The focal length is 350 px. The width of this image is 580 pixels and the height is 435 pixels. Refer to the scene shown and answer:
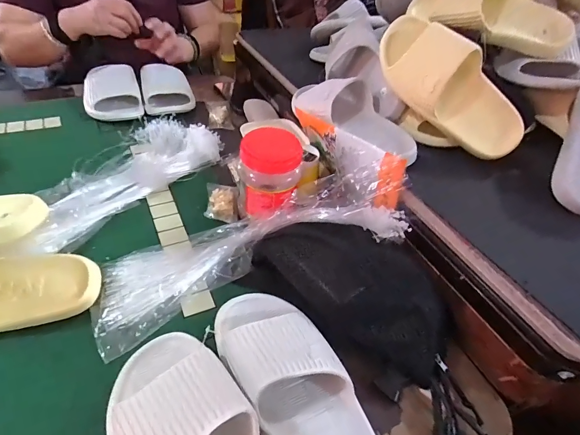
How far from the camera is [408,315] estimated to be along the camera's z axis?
1.324ft

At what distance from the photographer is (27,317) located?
0.399 meters

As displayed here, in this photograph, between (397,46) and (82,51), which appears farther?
(82,51)

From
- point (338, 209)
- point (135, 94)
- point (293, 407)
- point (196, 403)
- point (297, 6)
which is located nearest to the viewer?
point (196, 403)

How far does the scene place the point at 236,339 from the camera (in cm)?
36.7

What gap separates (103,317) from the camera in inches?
16.23

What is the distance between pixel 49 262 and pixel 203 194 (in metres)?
0.242

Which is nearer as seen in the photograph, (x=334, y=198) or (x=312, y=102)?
(x=334, y=198)

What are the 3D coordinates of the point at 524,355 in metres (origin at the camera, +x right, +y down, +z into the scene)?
(0.248, 0.145, 0.373)

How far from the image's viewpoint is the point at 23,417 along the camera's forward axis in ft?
1.111

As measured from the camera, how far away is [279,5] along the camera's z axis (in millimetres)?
1361

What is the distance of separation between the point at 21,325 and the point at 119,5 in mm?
637

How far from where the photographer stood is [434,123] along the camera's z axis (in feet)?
1.741

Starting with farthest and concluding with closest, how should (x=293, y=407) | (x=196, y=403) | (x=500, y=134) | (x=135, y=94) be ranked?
(x=135, y=94) > (x=500, y=134) > (x=293, y=407) > (x=196, y=403)

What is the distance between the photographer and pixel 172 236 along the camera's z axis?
525mm

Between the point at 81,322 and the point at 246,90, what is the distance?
673 millimetres

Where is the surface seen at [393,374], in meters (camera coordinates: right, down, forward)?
(0.116, 0.176, 0.397)

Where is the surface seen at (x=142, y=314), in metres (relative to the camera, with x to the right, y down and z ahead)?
(-0.174, 0.114, 0.418)

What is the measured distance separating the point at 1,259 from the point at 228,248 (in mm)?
263

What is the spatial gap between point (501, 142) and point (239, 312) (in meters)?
0.443

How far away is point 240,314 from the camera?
0.421 m

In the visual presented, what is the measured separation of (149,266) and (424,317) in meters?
0.347

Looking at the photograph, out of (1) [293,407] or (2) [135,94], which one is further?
(2) [135,94]
